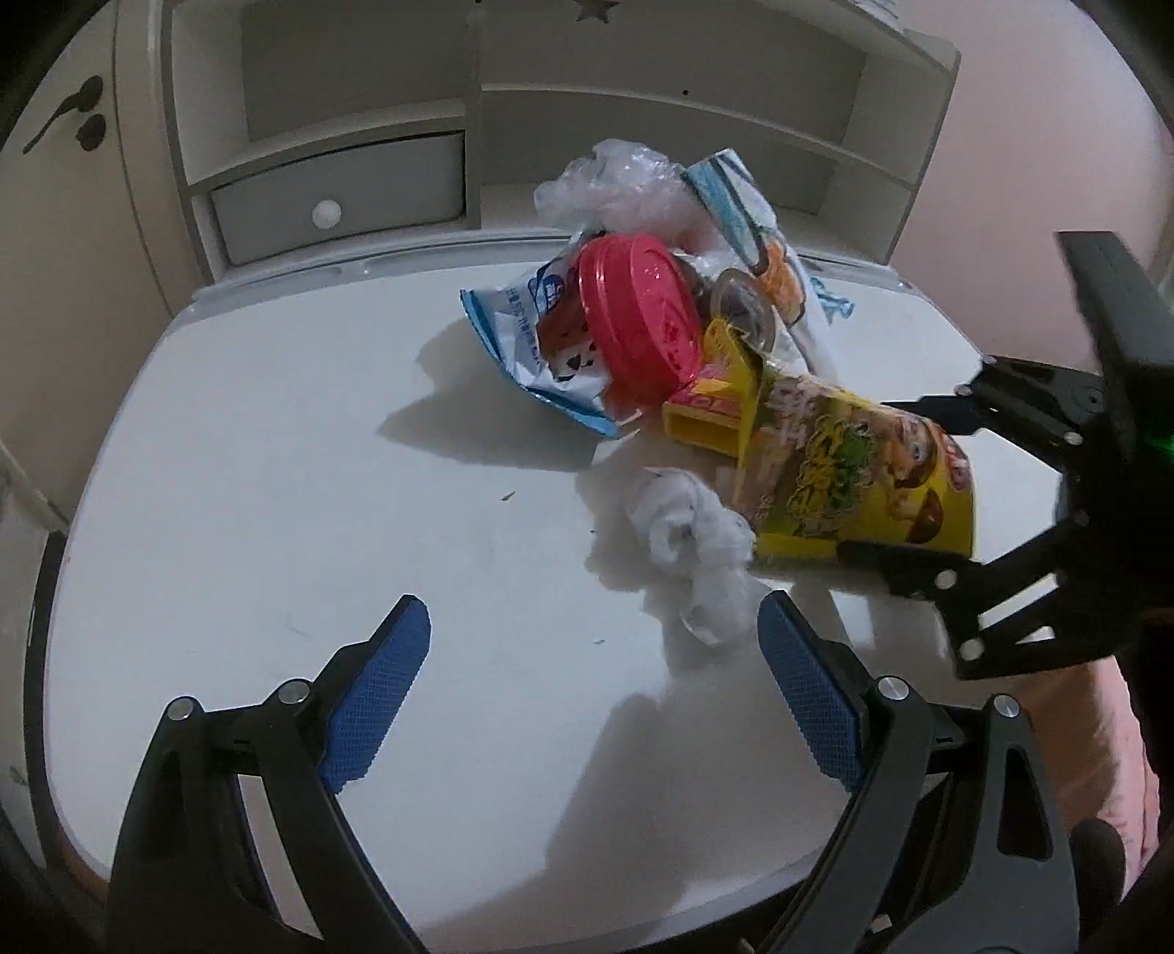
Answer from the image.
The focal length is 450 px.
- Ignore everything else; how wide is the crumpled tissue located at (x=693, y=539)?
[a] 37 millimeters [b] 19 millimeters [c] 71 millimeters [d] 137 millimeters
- a
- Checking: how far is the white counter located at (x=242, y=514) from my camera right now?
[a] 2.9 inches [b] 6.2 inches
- b
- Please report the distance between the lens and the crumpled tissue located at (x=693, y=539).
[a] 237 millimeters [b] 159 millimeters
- b
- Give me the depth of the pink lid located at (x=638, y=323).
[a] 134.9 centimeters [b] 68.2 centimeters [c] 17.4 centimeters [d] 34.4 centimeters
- c
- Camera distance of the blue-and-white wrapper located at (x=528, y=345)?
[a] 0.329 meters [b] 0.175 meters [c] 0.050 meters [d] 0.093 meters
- b
